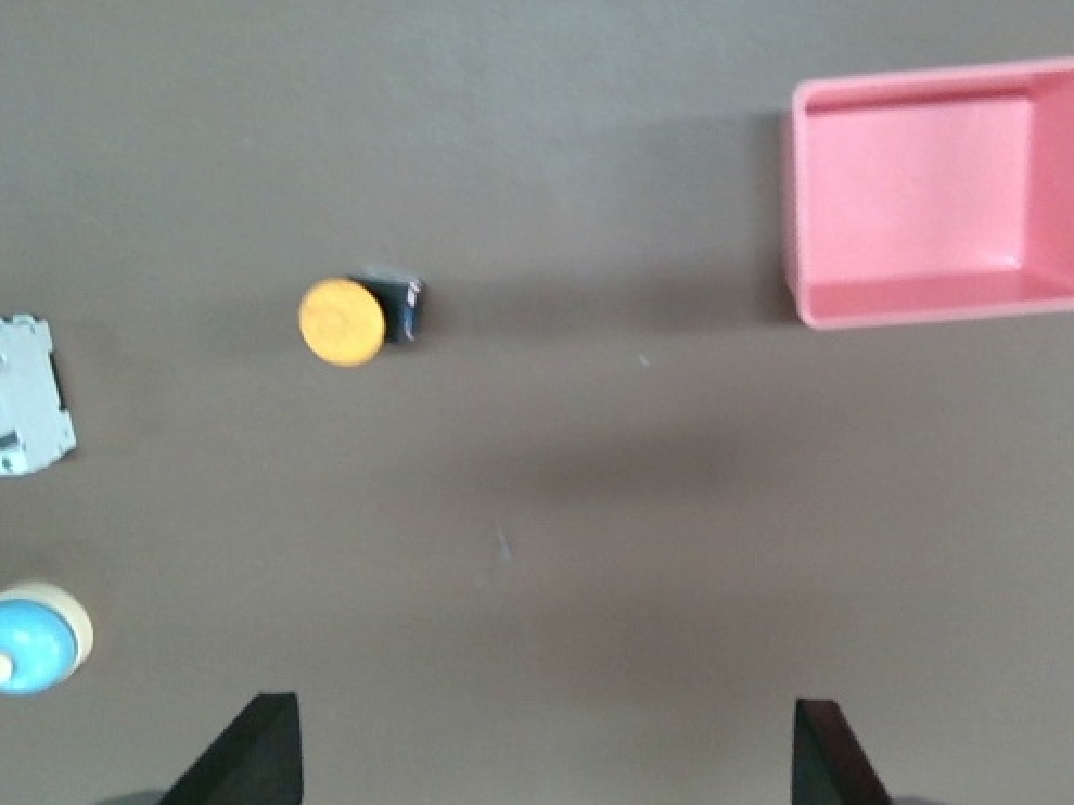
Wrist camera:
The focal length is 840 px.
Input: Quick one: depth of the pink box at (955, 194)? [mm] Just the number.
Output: 441
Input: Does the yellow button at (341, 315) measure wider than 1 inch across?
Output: yes
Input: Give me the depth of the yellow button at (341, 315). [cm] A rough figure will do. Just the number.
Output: 38
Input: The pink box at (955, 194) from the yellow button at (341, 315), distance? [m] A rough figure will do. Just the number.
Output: 0.32
